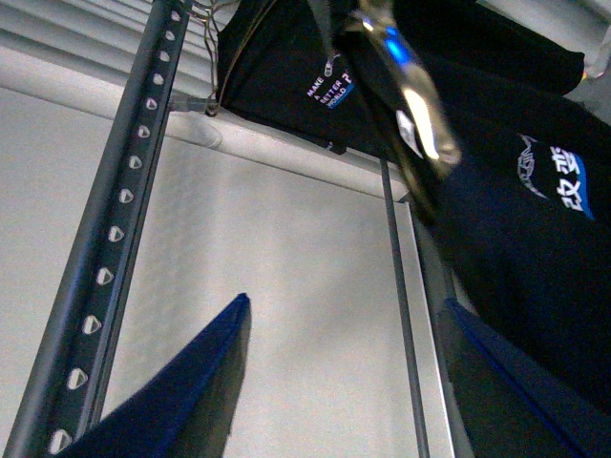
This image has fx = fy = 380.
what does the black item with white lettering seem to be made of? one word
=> fabric
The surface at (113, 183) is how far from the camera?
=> Close to 0.473 m.
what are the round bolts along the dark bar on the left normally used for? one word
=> fastening
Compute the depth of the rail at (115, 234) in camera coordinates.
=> Looks like 0.455 m.
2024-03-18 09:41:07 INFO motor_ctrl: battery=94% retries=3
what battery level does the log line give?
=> 94%
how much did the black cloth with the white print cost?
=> can't tell from the photo
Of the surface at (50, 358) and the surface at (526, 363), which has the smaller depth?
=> The surface at (526, 363) is in front.
